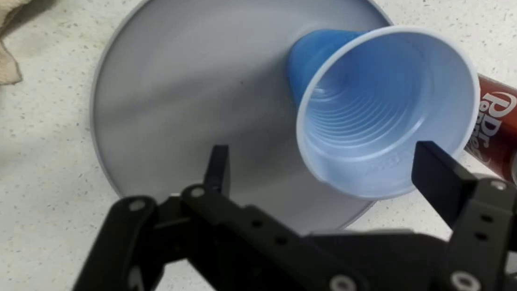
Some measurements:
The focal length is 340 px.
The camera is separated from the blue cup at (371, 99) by 24.4cm.
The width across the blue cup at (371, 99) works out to 9.1cm.
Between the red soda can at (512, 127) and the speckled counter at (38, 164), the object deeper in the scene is the speckled counter.
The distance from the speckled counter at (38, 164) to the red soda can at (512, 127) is 35.9cm.
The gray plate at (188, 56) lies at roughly 26.4cm from the camera.
